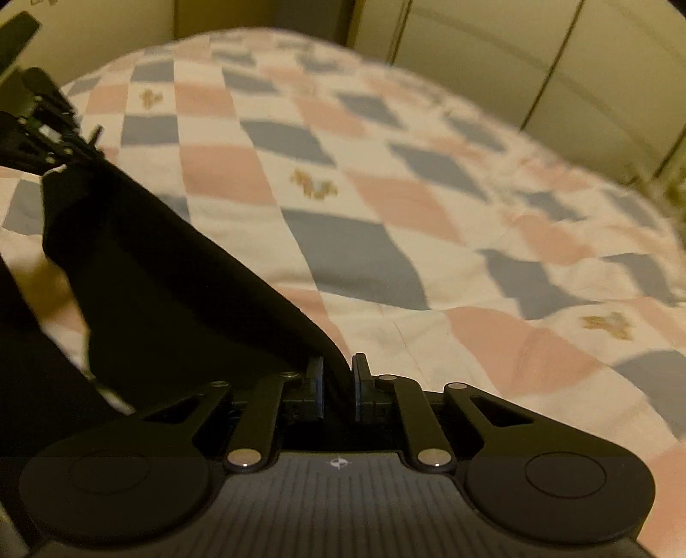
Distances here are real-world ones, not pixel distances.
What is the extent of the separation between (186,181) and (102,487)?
0.376 meters

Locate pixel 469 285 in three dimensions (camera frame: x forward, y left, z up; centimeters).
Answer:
(30.2, -12.9, 0.6)

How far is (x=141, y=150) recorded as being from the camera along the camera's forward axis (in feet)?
1.202

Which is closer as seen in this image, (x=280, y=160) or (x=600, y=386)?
(x=600, y=386)

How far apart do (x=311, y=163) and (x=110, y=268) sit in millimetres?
263

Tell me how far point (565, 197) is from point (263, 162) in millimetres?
450

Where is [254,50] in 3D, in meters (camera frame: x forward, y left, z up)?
(0.537, 0.187, 0.521)

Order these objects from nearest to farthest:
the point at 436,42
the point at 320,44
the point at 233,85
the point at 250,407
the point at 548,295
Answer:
1. the point at 250,407
2. the point at 548,295
3. the point at 233,85
4. the point at 320,44
5. the point at 436,42

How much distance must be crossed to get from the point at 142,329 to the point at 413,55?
197.8 cm

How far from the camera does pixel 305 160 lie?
37.2 centimetres

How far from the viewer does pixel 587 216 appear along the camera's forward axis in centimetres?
37.8

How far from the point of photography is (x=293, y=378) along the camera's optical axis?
98mm

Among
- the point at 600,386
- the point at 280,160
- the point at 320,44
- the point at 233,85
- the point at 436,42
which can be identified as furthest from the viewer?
the point at 436,42

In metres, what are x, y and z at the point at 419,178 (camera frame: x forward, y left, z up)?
(0.371, -0.097, 0.138)

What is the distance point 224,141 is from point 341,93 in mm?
221

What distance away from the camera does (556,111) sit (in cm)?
125.5

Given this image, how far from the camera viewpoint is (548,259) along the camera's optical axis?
32.3 cm

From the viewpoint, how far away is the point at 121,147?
37.0 centimetres

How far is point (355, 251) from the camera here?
1.012ft

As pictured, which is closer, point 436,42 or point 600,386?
point 600,386

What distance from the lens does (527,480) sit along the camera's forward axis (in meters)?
0.045

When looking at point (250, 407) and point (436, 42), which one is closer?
point (250, 407)

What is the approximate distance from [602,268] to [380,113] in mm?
385
